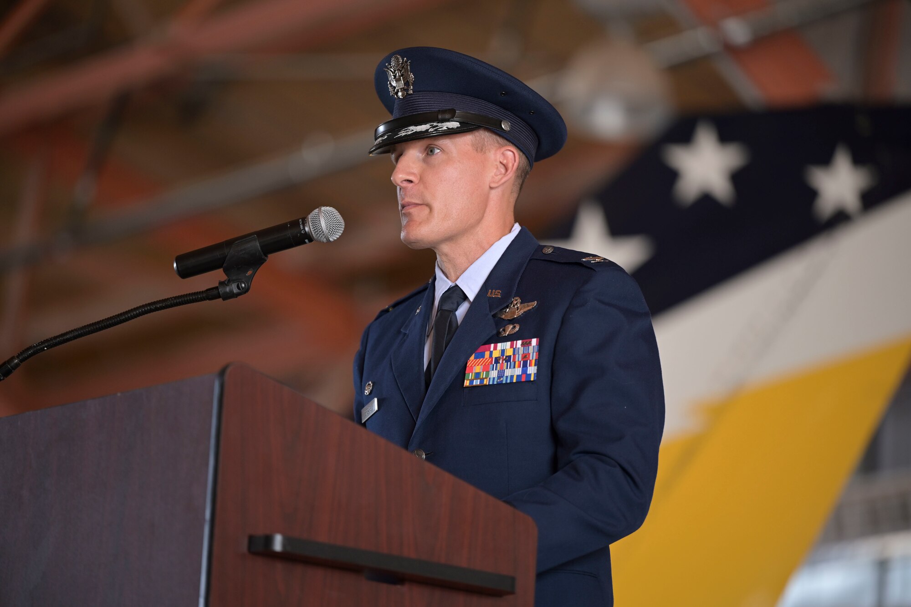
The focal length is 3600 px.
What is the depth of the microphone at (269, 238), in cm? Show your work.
Edges: (173, 262), (343, 219)
Actual size parallel to the image plane ≈ 24.5 cm
Size in the image = √((343 - 173)² + (262 - 219)²) = 175 px
Depth = focal length · actual size / size in the image = 3600 · 24.5 / 175 = 504.0 cm
